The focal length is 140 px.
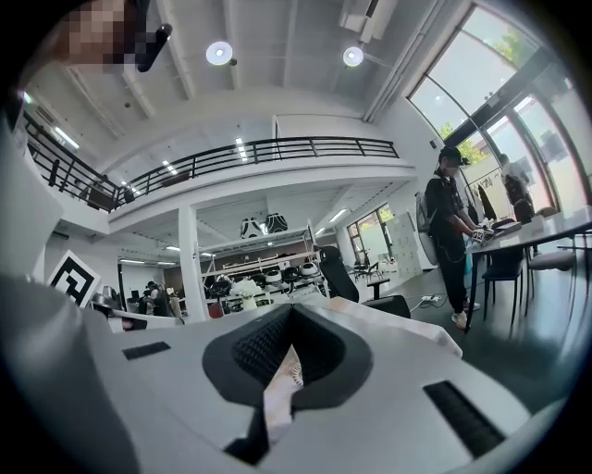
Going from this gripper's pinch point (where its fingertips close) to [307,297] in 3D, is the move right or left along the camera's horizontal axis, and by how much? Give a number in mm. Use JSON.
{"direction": "right", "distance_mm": 242}

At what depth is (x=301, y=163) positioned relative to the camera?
2329 millimetres

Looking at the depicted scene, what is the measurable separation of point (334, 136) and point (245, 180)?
2415mm

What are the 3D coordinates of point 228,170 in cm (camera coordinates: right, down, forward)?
(-114.1, -111.2, 214.8)

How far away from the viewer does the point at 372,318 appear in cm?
45.2

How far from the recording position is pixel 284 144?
8.963 feet

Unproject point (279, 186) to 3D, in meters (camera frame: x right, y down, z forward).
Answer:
(-0.249, -0.831, 2.292)

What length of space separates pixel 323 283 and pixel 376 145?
149.81 inches

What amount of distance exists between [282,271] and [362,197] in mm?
3615

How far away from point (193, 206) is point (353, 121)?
4.79m

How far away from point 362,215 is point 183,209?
17.719 ft

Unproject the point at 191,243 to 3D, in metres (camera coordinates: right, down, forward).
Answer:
(-1.657, 0.121, 1.943)

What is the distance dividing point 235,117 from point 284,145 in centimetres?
206.1

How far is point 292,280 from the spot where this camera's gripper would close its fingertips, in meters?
2.06

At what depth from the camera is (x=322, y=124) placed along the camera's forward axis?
3155 mm

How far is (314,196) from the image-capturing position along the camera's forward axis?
3545 mm

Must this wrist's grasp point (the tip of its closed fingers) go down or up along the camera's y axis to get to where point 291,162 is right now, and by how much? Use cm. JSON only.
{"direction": "up", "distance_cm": 134.8}

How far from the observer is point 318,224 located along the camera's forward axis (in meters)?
5.17

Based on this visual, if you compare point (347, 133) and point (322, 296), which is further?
point (347, 133)

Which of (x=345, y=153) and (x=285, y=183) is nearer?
(x=285, y=183)

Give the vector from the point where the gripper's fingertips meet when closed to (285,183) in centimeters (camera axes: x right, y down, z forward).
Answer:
(-14.8, -93.5, 219.0)

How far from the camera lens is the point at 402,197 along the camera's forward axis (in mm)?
3338

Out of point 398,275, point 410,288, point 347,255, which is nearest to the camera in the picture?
point 410,288

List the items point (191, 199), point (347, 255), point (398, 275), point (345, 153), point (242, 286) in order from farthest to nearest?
point (347, 255), point (398, 275), point (345, 153), point (191, 199), point (242, 286)

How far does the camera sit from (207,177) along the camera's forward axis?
6.843 ft

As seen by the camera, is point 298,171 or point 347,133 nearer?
point 298,171

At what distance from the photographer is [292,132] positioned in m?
2.99
